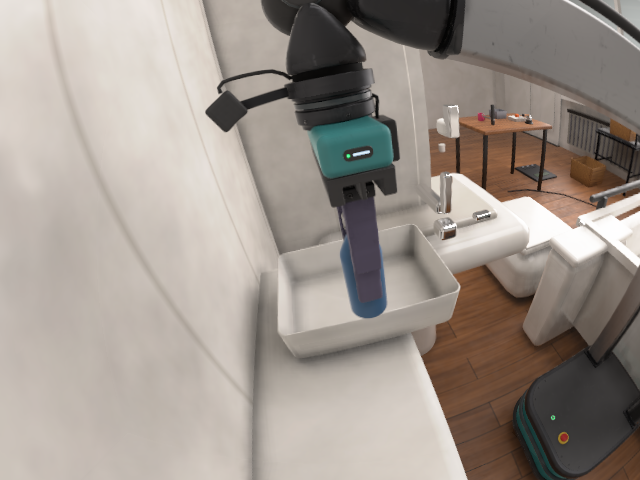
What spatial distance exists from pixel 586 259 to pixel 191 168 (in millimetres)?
1359

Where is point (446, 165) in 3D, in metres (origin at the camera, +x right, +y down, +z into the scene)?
(1.588, -0.935, 3.254)

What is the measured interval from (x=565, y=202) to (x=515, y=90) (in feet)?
10.03

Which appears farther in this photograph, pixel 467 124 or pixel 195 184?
pixel 467 124

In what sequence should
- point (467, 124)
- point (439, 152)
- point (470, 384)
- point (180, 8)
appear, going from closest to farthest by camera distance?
point (180, 8), point (470, 384), point (467, 124), point (439, 152)

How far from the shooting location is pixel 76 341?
13.2cm

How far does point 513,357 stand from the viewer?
115.6 centimetres

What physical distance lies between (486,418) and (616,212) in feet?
4.15

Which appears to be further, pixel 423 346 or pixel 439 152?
pixel 439 152

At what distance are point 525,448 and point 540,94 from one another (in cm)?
493.6

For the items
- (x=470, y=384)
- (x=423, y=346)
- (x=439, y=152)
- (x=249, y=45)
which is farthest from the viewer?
(x=439, y=152)

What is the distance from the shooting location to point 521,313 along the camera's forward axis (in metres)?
1.35

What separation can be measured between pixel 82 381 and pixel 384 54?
913 mm

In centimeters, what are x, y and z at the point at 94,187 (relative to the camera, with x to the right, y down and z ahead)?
(-18.7, -4.4, 18.2)

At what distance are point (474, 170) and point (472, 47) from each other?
3.43 metres

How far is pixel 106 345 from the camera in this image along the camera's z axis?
0.16m

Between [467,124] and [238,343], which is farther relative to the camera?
[467,124]

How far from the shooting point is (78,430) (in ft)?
0.34

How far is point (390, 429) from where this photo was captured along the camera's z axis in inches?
12.87

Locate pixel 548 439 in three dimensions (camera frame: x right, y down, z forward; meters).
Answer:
(0.807, 0.705, 0.594)

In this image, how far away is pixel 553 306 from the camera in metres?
0.98

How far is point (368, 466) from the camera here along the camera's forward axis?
0.945 feet

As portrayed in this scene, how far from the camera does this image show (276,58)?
2.206 feet
